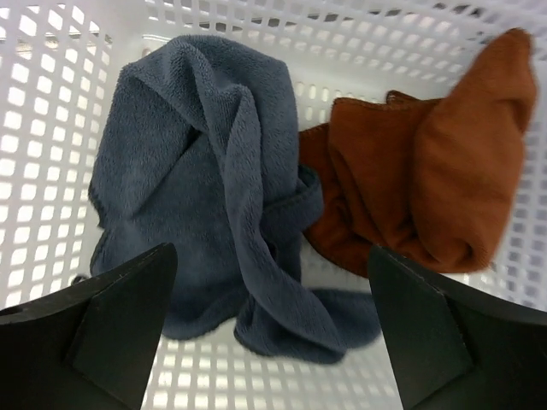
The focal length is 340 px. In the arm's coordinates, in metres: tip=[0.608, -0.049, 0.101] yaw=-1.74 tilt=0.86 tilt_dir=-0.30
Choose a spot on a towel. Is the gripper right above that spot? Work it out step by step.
Towel: at (198, 172)
Where the gripper would land: (259, 240)
Offset right in the picture: about -0.032 m
Offset up in the picture: about 0.036 m
Picture right, in the arm's axes = (cos(yaw), sin(yaw)) = (cos(-1.74), sin(-1.74)) = (-0.168, -0.986)
Picture up, in the arm's axes = (-sin(yaw), cos(yaw)) = (0.986, -0.168)
Move = offset right * picture right + offset up * picture up = -0.032 * (-0.168, -0.986) + 0.036 * (0.986, -0.168) = (0.041, 0.026) m
Goal = tip + move = (0.608, -0.049) + (0.041, 0.026) = (0.649, -0.023) m
Length of the move = sqrt(0.041^2 + 0.026^2) = 0.049 m
Lined up (within 0.02 m)? 0.049 >= 0.02, so no
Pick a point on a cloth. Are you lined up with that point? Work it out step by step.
Cloth: at (419, 175)
Where the gripper would land: (259, 240)
Offset right in the picture: about 0.092 m
Offset up in the picture: about 0.035 m
Picture right, in the arm's axes = (cos(yaw), sin(yaw)) = (cos(-1.74), sin(-1.74)) = (-0.168, -0.986)
Picture up, in the arm's axes = (-sin(yaw), cos(yaw)) = (0.986, -0.168)
Move = offset right * picture right + offset up * picture up = 0.092 * (-0.168, -0.986) + 0.035 * (0.986, -0.168) = (0.019, -0.097) m
Goal = tip + move = (0.608, -0.049) + (0.019, -0.097) = (0.627, -0.146) m
Length of the move = sqrt(0.019^2 + (-0.097)^2) = 0.099 m
Lined up (within 0.02 m)? 0.099 >= 0.02, so no
